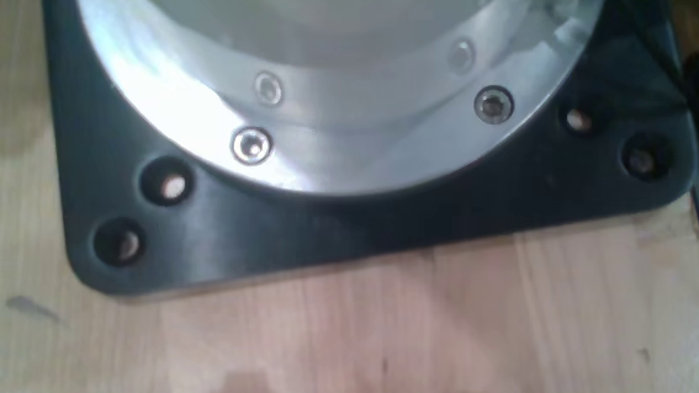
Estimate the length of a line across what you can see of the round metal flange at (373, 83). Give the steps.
Physical span ≈ 9.9 cm
Opposite edges: (98, 59), (548, 99)
Span in the image = sqrt((548 - 98)^2 + (99 - 59)^2) = 452 px
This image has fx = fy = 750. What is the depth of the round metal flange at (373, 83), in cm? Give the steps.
Depth = focal length * physical span / span in the image = 750 * 9.9 / 452 = 16.4 cm
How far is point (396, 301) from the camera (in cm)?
17.4
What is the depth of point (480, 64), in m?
0.161
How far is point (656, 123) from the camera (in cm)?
17.5
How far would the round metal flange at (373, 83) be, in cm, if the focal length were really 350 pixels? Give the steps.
Depth = focal length * physical span / span in the image = 350 * 9.9 / 452 = 7.7 cm
